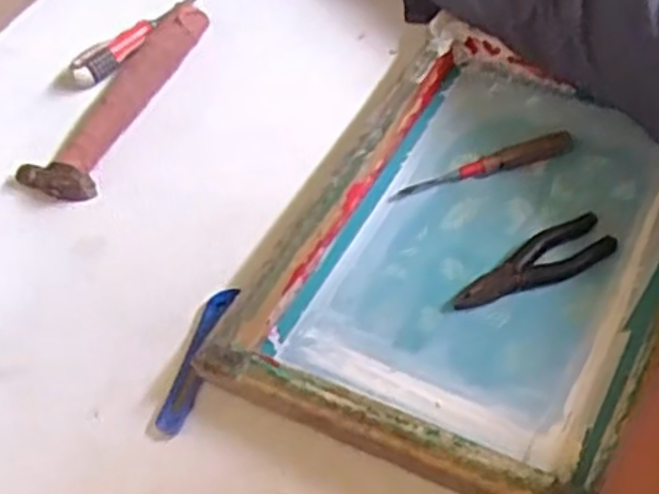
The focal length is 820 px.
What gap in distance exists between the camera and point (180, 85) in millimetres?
860

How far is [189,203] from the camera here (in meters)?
0.81

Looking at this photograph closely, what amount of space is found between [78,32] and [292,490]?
1.874ft

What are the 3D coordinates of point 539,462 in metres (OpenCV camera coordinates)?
(0.156, 0.161, 0.588)

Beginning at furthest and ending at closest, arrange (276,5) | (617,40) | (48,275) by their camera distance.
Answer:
(276,5)
(48,275)
(617,40)

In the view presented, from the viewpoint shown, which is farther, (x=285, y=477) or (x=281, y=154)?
(x=281, y=154)

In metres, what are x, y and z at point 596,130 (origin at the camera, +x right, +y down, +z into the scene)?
(0.242, -0.106, 0.714)

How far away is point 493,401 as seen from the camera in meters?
0.62

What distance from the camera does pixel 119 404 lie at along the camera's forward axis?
69.2 centimetres

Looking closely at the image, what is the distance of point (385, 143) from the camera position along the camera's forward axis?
764 mm

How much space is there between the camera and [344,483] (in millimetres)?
613

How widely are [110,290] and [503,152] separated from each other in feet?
1.21

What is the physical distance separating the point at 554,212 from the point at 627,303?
0.357 feet

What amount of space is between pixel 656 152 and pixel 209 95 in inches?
17.43

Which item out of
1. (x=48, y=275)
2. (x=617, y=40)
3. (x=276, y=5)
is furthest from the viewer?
(x=276, y=5)

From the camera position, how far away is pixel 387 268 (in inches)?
28.13

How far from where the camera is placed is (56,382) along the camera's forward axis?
71.3cm

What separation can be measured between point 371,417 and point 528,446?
0.12m

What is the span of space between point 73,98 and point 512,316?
19.77 inches

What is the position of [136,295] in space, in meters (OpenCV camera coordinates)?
(-0.162, 0.043, 0.749)

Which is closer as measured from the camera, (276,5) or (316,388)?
(316,388)

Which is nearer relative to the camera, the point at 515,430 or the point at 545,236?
the point at 515,430

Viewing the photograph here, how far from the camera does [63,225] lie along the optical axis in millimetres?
804
